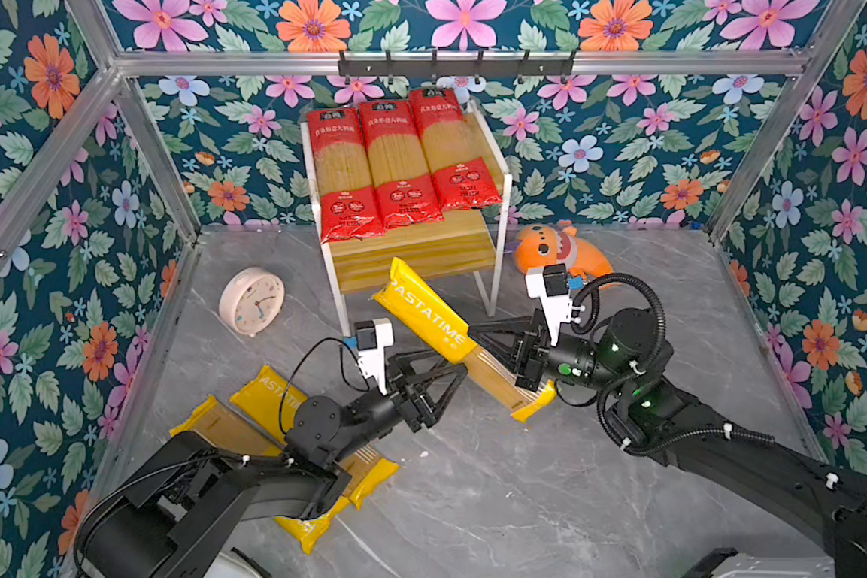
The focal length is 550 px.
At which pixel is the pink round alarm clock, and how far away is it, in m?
(253, 299), 1.015 m
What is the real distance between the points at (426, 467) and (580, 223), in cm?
66.8
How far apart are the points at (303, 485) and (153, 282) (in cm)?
70.5
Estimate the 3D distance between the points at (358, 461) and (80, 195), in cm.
62.7
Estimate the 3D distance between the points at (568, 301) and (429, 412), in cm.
21.9
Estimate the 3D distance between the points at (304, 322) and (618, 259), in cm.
66.7
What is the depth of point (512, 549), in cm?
82.2
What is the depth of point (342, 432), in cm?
62.9
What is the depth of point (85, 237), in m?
0.919
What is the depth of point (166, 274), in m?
1.197
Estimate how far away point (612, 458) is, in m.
0.903
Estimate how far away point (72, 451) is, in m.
0.885
